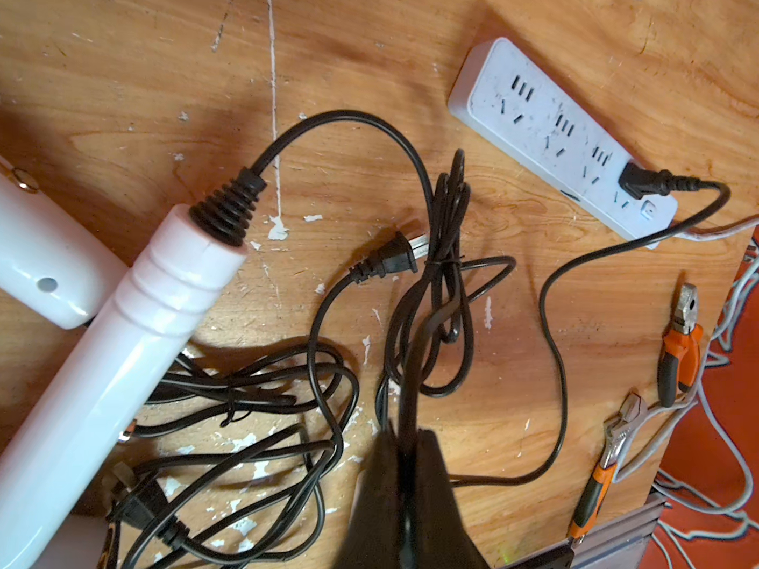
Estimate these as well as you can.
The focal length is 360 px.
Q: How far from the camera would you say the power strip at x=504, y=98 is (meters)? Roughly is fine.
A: 0.21 m
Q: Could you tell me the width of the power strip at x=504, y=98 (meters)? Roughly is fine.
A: 0.05 m
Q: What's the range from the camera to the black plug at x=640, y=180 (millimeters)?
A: 260 mm
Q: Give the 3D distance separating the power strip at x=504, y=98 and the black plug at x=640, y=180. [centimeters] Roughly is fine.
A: 13 cm
